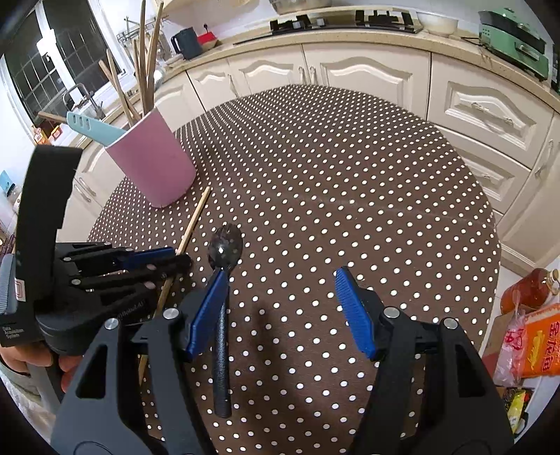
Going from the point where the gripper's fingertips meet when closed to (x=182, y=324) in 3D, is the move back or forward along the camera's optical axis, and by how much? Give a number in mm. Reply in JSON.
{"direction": "back", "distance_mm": 59}

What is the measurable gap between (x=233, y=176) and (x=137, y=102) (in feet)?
3.54

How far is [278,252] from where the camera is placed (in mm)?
174

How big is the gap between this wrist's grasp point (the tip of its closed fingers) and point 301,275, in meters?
0.03

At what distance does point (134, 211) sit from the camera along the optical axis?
26.9 cm

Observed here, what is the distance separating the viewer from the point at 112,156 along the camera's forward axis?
0.607 ft

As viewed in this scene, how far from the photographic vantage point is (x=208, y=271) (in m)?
0.18

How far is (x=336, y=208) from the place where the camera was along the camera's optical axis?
18.6 cm

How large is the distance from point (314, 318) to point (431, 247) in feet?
0.35

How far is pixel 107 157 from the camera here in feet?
2.70

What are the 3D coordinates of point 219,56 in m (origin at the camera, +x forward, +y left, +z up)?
(0.754, 0.279, 0.729)

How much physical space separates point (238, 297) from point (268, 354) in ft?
0.17

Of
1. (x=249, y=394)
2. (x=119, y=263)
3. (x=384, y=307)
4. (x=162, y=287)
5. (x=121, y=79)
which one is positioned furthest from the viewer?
(x=121, y=79)

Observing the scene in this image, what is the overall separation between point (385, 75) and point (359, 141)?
44.3cm

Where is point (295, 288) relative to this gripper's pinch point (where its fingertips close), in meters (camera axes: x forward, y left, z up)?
(0.022, -0.010, -0.016)

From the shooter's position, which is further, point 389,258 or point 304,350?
point 389,258

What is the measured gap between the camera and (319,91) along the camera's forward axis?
0.35 metres

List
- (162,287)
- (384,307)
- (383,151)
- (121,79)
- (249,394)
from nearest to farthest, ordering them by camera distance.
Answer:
(384,307) → (249,394) → (162,287) → (383,151) → (121,79)

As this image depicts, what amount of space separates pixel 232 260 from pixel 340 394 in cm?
13.4

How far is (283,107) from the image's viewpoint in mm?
332

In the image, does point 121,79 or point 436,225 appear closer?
point 436,225

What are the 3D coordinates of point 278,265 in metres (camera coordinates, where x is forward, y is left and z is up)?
(0.167, 0.002, -0.038)

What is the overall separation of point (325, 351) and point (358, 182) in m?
0.15

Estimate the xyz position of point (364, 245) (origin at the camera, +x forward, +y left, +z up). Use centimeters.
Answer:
(15.8, -6.5, -2.2)

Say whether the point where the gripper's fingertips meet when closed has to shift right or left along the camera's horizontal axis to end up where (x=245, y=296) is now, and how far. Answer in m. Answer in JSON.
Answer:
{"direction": "left", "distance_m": 0.028}

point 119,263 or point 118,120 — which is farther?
point 118,120

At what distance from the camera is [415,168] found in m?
0.19
